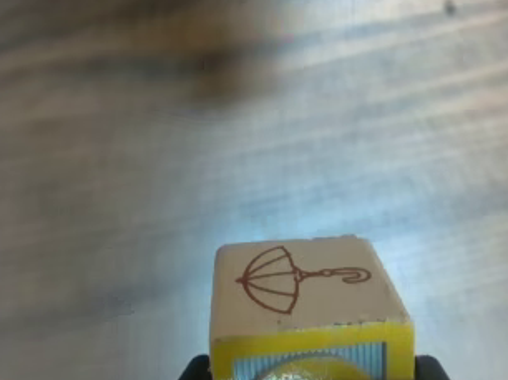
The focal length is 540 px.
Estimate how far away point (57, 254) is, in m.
0.156
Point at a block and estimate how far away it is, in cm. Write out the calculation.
Pixel: (312, 331)
Endpoints: (214, 370), (412, 352)
Size in the image = sqrt((412 - 214)**2 + (370 - 352)**2) = 199 px
Physical size ~ 2.9 cm
Depth = focal length * physical size / size in the image = 540 * 2.9 / 199 = 7.9 cm
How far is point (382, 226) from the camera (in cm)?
16.8
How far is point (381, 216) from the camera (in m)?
0.166
